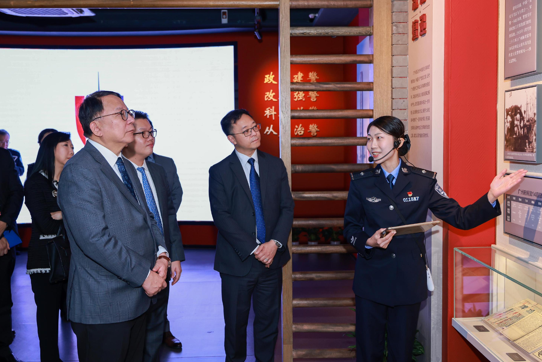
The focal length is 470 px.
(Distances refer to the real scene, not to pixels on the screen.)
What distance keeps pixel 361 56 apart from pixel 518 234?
5.51ft

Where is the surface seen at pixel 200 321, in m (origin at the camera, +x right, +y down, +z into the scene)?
(-0.73, 1.45, 4.93)

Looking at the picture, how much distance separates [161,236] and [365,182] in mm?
1241

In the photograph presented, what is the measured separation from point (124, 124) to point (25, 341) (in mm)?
3128

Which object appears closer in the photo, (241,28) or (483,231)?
(483,231)

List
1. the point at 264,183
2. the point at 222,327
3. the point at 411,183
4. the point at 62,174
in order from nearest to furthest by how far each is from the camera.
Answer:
the point at 62,174 → the point at 411,183 → the point at 264,183 → the point at 222,327

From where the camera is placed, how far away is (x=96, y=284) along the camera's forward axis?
2264 millimetres

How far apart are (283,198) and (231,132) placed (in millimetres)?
593

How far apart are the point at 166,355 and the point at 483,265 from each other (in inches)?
112

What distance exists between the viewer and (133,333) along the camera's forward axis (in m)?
2.44

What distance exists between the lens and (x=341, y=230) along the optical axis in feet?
26.0

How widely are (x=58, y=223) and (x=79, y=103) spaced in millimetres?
5231

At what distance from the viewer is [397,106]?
11.7 ft

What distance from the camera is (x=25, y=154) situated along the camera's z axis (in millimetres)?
7863

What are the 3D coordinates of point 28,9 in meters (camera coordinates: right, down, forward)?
(-3.08, -2.18, 5.97)

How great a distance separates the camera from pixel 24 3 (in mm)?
3479

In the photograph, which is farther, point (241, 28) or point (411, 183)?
point (241, 28)

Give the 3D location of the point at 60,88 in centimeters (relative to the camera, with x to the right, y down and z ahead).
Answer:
(-346, -152, 777)

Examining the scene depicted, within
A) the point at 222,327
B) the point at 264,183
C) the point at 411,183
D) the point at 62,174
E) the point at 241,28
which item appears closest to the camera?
the point at 62,174

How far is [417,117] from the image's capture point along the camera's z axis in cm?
333

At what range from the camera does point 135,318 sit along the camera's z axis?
92.8 inches

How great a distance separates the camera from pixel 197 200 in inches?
312

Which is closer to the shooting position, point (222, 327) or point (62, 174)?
point (62, 174)
